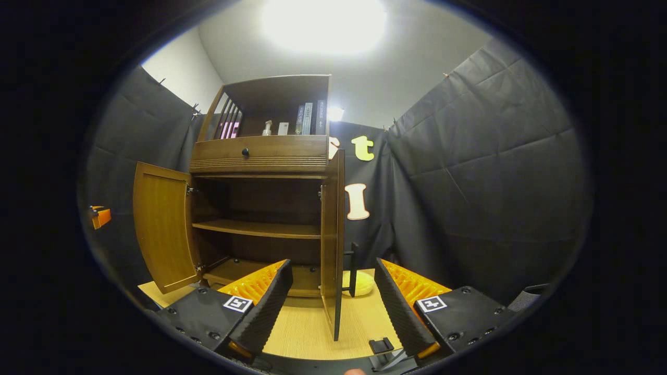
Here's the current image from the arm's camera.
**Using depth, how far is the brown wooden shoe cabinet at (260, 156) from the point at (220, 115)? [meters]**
0.477

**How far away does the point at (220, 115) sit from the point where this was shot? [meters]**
0.630

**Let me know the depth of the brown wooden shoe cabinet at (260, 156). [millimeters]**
518

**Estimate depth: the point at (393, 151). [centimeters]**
139.4

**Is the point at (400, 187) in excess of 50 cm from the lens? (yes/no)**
yes

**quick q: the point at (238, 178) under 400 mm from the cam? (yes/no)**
no

